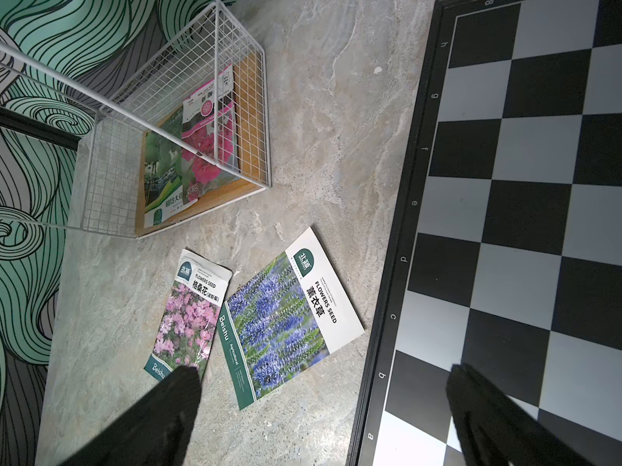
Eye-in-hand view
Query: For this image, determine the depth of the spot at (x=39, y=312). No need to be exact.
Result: Approximately 0.64 m.
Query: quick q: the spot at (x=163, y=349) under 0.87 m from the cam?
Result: Yep.
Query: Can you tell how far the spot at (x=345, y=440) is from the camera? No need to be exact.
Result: Approximately 0.23 m.
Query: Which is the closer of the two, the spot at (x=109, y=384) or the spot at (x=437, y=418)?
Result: The spot at (x=437, y=418).
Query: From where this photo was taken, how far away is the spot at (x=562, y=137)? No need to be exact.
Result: Approximately 0.16 m.
